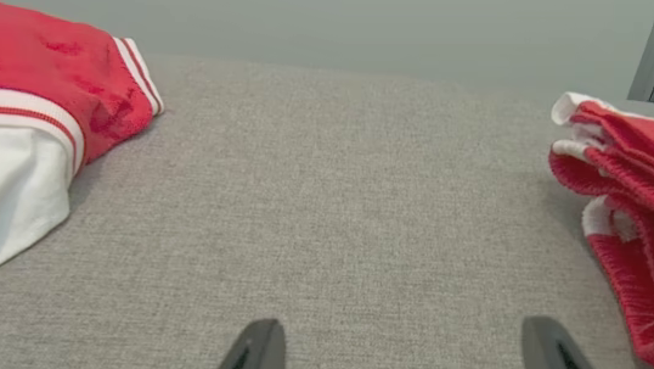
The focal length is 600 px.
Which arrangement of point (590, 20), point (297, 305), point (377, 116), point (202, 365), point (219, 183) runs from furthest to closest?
1. point (590, 20)
2. point (377, 116)
3. point (219, 183)
4. point (297, 305)
5. point (202, 365)

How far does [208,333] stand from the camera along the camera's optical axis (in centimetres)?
19.9

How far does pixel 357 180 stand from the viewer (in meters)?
0.283

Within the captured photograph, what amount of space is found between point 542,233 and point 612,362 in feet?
0.241

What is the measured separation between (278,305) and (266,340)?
11.5 centimetres

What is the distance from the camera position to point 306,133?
0.326 meters

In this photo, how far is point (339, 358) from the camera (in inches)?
7.43

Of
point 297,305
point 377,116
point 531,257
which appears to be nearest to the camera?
point 297,305

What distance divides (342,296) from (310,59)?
0.551 meters

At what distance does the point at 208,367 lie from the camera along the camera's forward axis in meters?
0.187

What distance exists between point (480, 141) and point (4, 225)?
22.2 centimetres

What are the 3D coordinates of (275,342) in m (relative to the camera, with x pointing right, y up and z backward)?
(-0.009, -0.026, -0.098)

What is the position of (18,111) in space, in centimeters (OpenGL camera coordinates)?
(-11.3, 2.5, -24.6)

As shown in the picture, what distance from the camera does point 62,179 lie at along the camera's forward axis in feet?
0.820

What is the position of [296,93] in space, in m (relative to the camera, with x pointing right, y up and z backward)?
(-0.017, 0.052, -0.379)

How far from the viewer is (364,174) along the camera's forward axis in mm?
287

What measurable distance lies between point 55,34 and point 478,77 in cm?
51.4

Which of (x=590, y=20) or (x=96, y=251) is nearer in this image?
(x=96, y=251)

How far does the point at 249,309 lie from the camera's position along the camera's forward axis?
0.207 m

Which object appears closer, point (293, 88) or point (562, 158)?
point (562, 158)

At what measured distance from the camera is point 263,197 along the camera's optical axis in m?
0.267

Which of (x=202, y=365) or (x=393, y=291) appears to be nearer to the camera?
(x=202, y=365)

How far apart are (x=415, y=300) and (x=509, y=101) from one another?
0.725 feet
